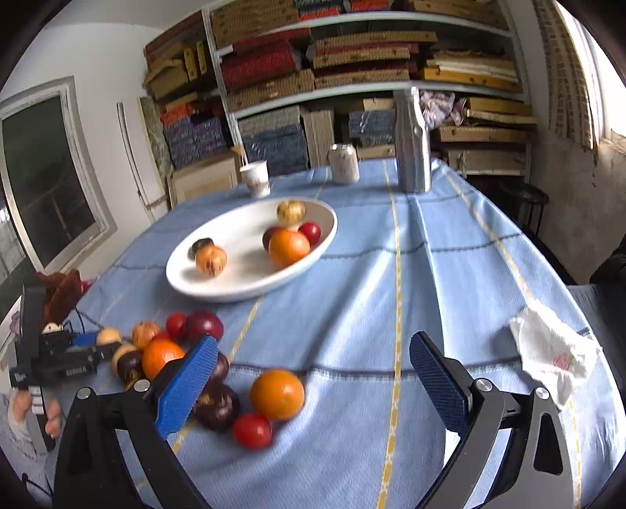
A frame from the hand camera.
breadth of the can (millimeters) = 66
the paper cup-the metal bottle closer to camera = metal bottle
